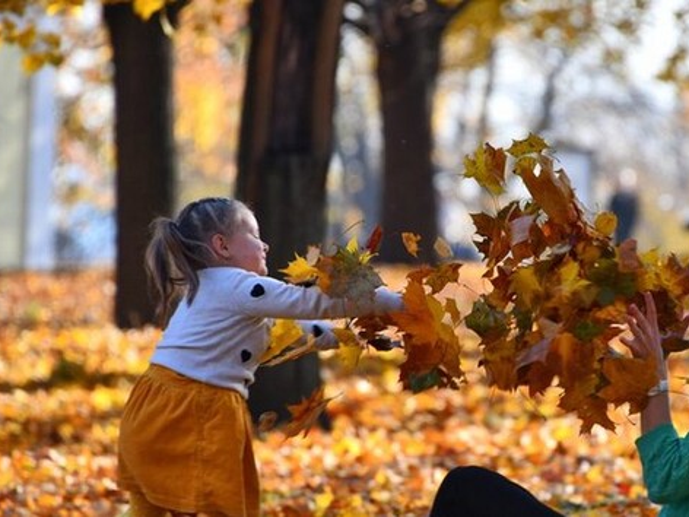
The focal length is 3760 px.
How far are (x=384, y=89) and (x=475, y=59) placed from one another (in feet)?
36.5

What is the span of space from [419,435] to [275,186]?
1.80 m

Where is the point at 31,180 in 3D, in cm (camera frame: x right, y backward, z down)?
(-435, -5248, -109)

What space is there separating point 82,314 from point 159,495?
18.9m

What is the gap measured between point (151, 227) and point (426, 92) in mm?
29998

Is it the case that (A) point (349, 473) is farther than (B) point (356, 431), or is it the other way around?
(B) point (356, 431)

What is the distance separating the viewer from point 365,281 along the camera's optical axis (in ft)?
31.8

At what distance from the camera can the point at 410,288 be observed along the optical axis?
31.0ft

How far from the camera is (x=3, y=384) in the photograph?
21.2 metres

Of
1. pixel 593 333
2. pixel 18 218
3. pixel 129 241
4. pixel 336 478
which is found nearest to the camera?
pixel 593 333

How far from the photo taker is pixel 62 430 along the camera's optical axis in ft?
59.9

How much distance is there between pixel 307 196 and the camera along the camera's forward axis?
57.7ft

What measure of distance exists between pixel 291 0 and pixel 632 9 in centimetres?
2467

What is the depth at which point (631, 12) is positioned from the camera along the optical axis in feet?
138

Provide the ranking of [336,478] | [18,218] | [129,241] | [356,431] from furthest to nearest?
[18,218]
[129,241]
[356,431]
[336,478]

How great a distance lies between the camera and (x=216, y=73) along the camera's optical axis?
65.7 metres

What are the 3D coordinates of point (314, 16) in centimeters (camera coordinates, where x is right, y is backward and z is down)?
(-14, -1719, -110)

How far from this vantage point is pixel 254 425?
1831 centimetres

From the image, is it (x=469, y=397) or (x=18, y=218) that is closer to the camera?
(x=469, y=397)

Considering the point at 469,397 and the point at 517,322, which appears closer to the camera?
the point at 517,322

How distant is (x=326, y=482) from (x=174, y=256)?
503cm

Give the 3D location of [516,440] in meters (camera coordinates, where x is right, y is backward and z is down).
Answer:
(0.83, -18.14, 0.88)

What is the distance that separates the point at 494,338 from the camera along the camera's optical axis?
9158 mm
